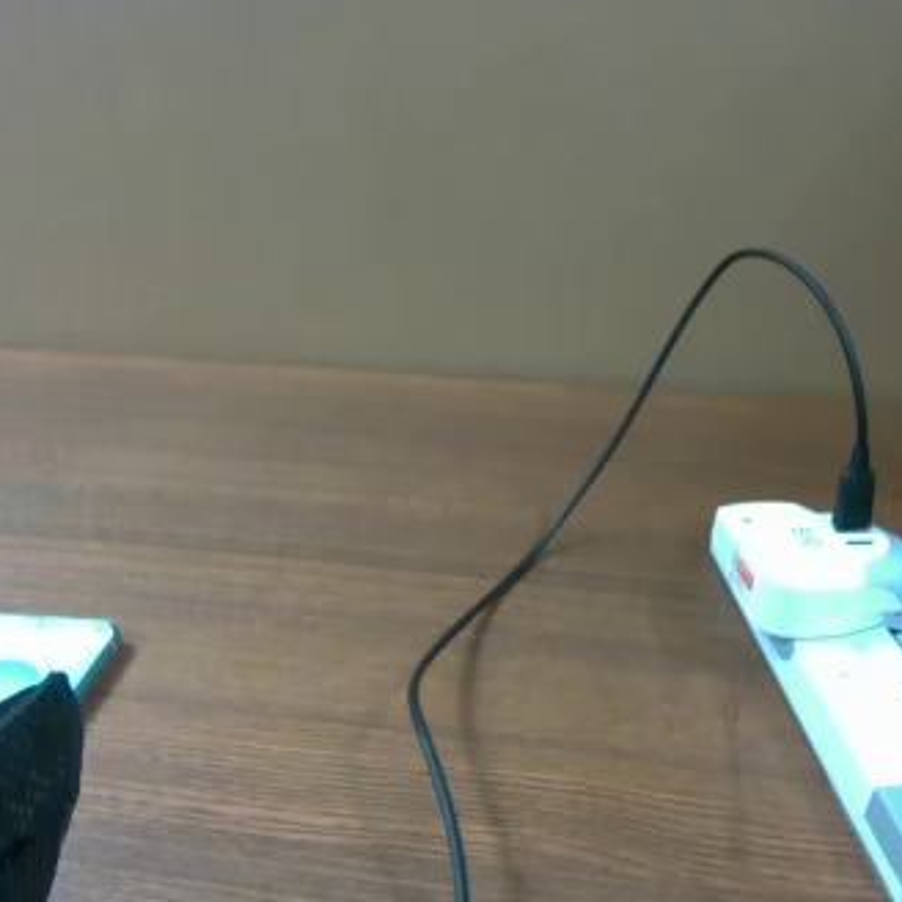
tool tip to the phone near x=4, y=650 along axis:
21 cm
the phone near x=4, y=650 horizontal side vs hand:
left
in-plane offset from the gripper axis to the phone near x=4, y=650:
left: 21 cm, then down: 17 cm
